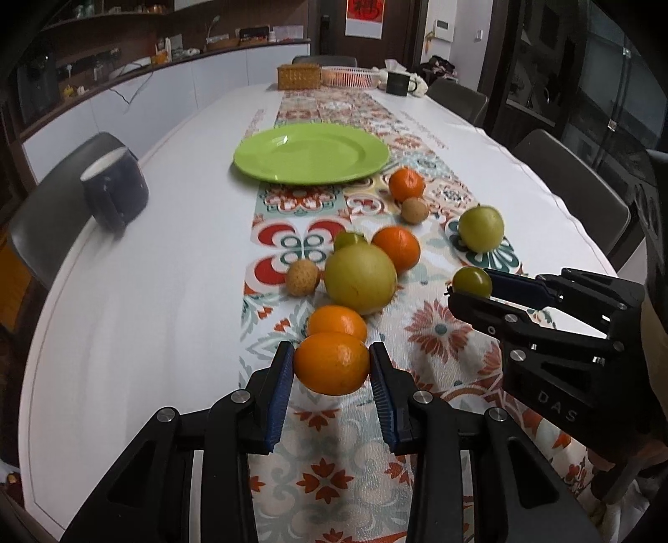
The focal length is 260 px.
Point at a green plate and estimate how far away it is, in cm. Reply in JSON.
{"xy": [302, 153], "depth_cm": 34.2}
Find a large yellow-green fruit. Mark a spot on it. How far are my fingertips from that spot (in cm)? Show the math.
Where the fingertips would meet: pixel (330, 350), depth ≈ 13.1 cm
Large yellow-green fruit: pixel (360, 276), depth ≈ 15.8 cm
Ahead = object depth - fingertip depth = 15.8 - 13.1 = 2.7 cm
Right of the fingertips ≈ 1.8 cm
Down from the fingertips ≈ -4.0 cm
Distance = √(ahead² + right² + down²) = √(2.7² + 1.8² + (-4.0)²) = 5.2 cm
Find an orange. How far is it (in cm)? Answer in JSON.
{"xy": [330, 362], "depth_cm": 10.5}
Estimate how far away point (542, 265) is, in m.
0.236
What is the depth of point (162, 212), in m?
0.263
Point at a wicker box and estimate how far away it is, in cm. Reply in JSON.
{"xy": [293, 76], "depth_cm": 69.3}
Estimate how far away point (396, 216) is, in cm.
26.3
